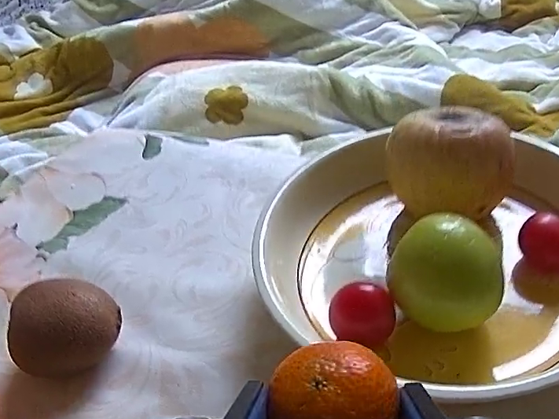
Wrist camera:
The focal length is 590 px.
Would it be wrong to say the green fruit located at (446, 279) is in the right half of the picture?
A) no
B) yes
-> A
Suppose the right side of the image were blacked out. Would the green fruit located at (446, 279) be hidden?
A) no
B) yes
-> B
